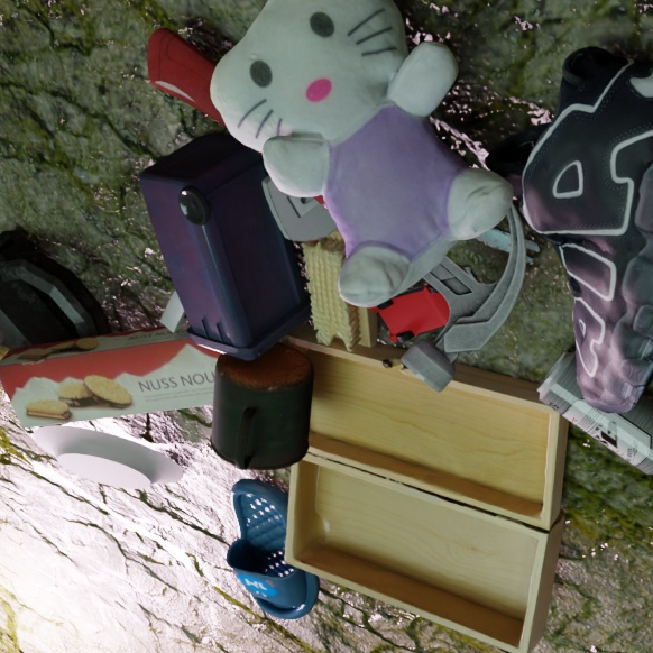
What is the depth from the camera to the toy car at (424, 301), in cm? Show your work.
Opposite edges: (384, 339), (473, 276)
Actual size across the line of sight ≈ 8.2 cm
Apparent size = √((473 - 384)² + (339 - 276)²) = 109 px
Focal length ≈ 1030 px
Depth = focal length · actual size / apparent size = 1030 · 8.2 / 109 = 77.5 cm
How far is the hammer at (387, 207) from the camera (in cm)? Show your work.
Opposite edges: (154, 31), (454, 374)
Actual size across the line of sight ≈ 31.4 cm
Apparent size = √((454 - 154)² + (374 - 31)²) = 456 px
Depth = focal length · actual size / apparent size = 1030 · 31.4 / 456 = 70.9 cm
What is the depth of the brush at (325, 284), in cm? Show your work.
Opposite edges: (312, 242), (353, 349)
Actual size across the line of sight ≈ 9.0 cm
Apparent size = √((353 - 312)² + (349 - 242)²) = 115 px
Depth = focal length · actual size / apparent size = 1030 · 9.0 / 115 = 80.6 cm
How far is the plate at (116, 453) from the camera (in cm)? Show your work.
Opposite edges: (32, 435), (180, 478)
Actual size across the line of sight ≈ 17.2 cm
Apparent size = √((180 - 32)² + (478 - 435)²) = 154 px
Depth = focal length · actual size / apparent size = 1030 · 17.2 / 154 = 115.0 cm
